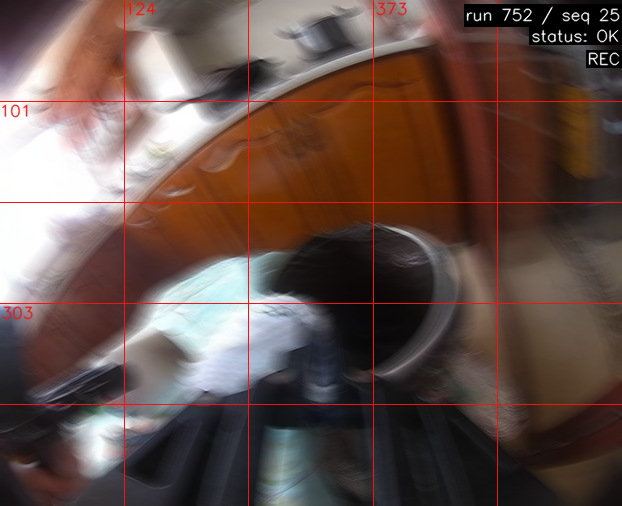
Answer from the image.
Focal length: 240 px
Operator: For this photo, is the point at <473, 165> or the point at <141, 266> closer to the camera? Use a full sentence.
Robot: The nearer to the camera, of the point at <473, 165> and the point at <141, 266>, is the point at <473, 165>.
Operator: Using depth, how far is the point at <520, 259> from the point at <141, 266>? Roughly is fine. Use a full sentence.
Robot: The vector from the point at <520, 259> to the point at <141, 266> has a length of 189 cm.
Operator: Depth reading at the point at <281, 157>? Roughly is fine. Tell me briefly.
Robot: The point at <281, 157> sits 72 cm from the camera.
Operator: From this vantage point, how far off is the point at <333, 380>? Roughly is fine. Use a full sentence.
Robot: The image puts the point at <333, 380> at a depth of 8 cm.
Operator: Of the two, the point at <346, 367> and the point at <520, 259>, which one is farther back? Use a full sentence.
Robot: Out of the point at <346, 367> and the point at <520, 259>, the one further from the camera is the point at <520, 259>.
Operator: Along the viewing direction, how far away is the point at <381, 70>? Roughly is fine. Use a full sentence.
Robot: From the lens, the point at <381, 70> is about 47 cm away.
